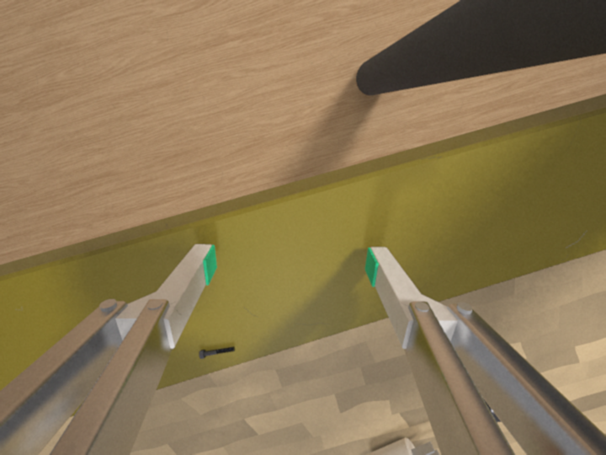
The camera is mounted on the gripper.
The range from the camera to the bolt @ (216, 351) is 6.6 inches.
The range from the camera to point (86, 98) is 29.2 inches.
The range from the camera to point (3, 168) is 31.6 inches.
